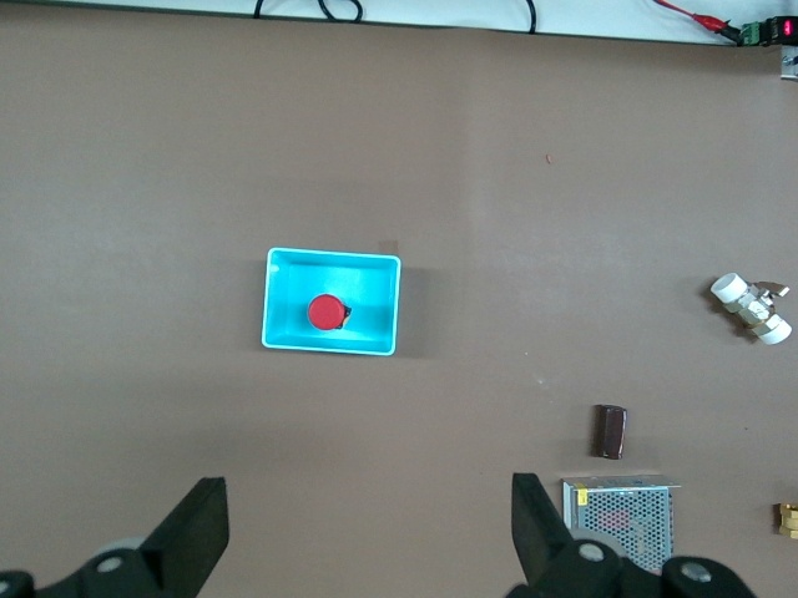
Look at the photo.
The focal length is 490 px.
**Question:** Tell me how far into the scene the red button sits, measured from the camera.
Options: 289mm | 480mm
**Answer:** 480mm

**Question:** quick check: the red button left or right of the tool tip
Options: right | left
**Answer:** left

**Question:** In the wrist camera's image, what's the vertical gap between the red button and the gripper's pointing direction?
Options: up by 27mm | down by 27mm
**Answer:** up by 27mm

